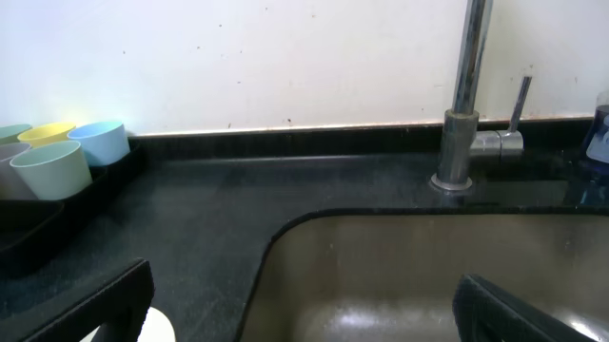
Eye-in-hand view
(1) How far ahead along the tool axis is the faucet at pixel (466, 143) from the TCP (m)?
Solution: 0.276 m
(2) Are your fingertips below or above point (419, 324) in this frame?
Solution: above
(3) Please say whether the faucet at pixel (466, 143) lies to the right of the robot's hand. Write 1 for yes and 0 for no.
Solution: 1
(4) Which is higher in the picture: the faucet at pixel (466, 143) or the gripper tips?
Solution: the faucet at pixel (466, 143)
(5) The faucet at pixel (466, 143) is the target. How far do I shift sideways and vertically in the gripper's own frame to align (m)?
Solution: 0.189 m to the right, then 0.067 m down
